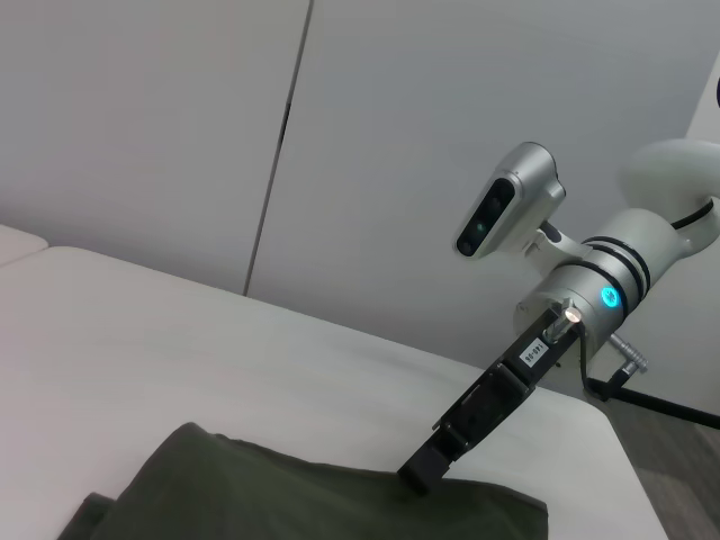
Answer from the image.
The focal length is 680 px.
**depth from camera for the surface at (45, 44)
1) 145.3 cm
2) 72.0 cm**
2

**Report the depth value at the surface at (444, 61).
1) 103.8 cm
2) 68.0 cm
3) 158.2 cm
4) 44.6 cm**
2

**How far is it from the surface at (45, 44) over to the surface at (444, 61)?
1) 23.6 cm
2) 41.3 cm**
2

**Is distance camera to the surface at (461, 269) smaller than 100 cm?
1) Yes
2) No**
1

